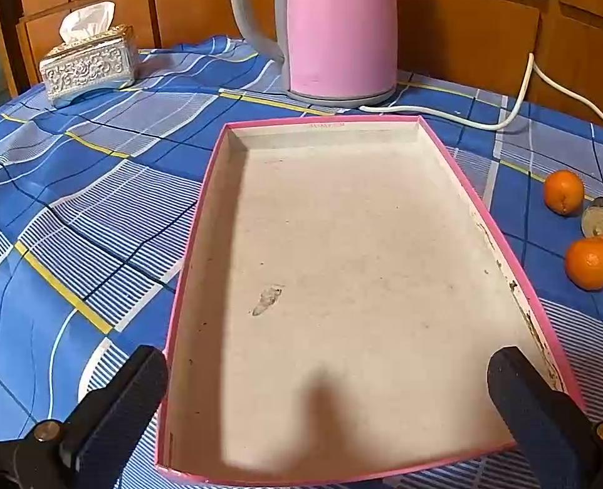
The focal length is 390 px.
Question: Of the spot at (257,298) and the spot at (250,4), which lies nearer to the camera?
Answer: spot at (257,298)

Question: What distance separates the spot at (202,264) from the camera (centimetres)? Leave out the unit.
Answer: 23.1

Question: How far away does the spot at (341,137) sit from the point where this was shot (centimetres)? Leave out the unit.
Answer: 34.3

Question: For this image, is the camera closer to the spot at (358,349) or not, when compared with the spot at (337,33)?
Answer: Yes.

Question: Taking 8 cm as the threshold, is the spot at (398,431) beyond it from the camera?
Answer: Yes.

